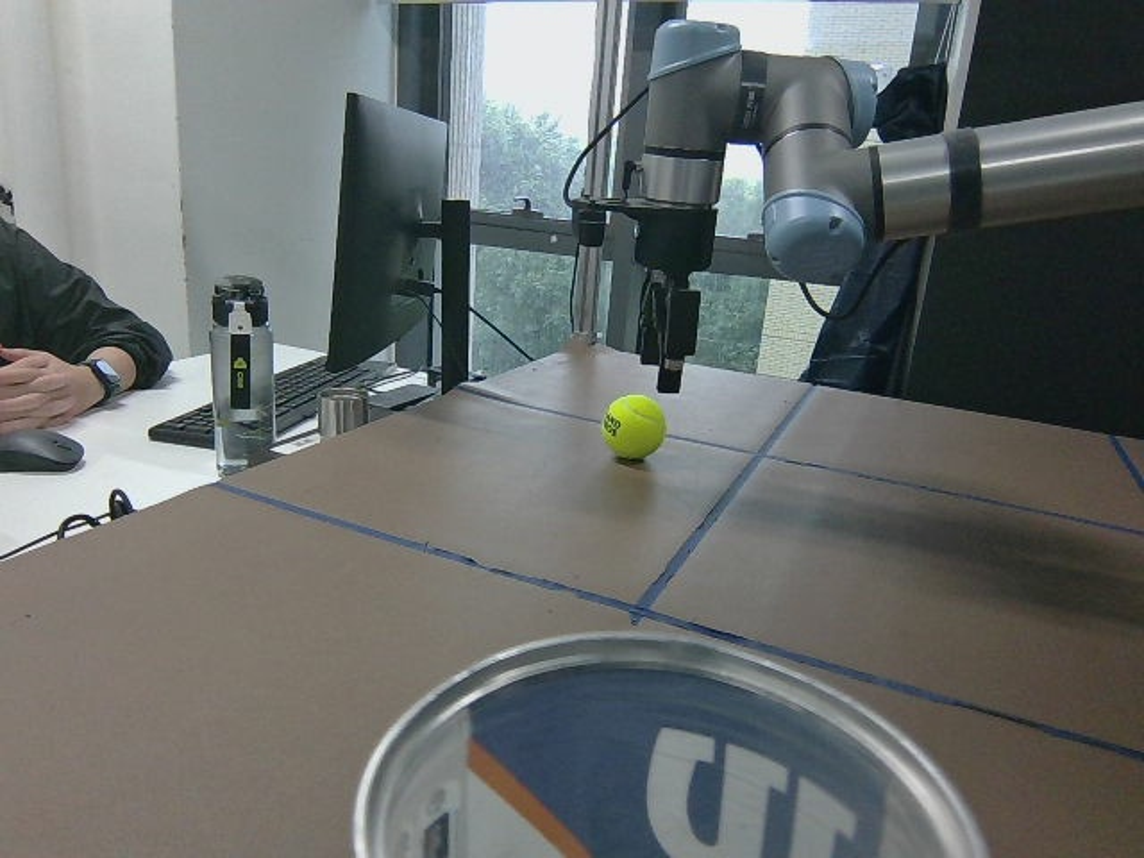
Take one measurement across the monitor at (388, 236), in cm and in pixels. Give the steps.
Actual size ≈ 31.4 cm
Edge pixels: (380, 350), (398, 108)
Size in pixels = sqrt((398 - 380)^2 + (350 - 108)^2) = 243 px
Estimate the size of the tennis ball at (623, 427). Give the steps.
Actual size ≈ 6.7 cm
Edge pixels: (601, 427), (665, 427)
Size in pixels = 665 - 601 = 64 px
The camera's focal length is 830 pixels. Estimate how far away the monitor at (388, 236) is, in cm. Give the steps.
Depth = focal length * actual size / size in pixels = 830 * 31.4 / 243 = 107.3 cm
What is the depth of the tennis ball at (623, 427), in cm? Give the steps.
Depth = focal length * actual size / size in pixels = 830 * 6.7 / 64 = 86.9 cm
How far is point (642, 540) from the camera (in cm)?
68.5
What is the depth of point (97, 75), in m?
2.15
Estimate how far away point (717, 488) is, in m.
0.82
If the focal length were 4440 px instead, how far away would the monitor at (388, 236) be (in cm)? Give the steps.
Depth = focal length * actual size / size in pixels = 4440 * 31.4 / 243 = 573.7 cm
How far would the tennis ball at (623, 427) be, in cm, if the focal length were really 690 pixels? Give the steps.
Depth = focal length * actual size / size in pixels = 690 * 6.7 / 64 = 72.2 cm
